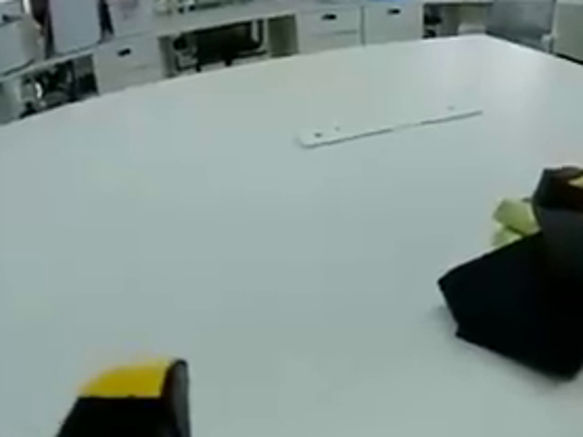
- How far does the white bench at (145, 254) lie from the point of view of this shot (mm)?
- Measured from the camera, the white bench at (145, 254) is 440 millimetres away.
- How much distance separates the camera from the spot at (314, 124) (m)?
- The distance between the lens and the spot at (314, 124) is 0.678 metres.
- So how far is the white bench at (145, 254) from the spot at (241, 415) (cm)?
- The direct distance between the white bench at (145, 254) and the spot at (241, 415) works out to 22.6 centimetres.
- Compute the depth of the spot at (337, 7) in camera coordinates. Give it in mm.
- From the viewpoint of this photo, the spot at (337, 7) is 2339 millimetres away.
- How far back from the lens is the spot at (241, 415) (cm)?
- The distance from the camera to the spot at (241, 415) is 26.7 centimetres.
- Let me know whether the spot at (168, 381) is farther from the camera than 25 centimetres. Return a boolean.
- False
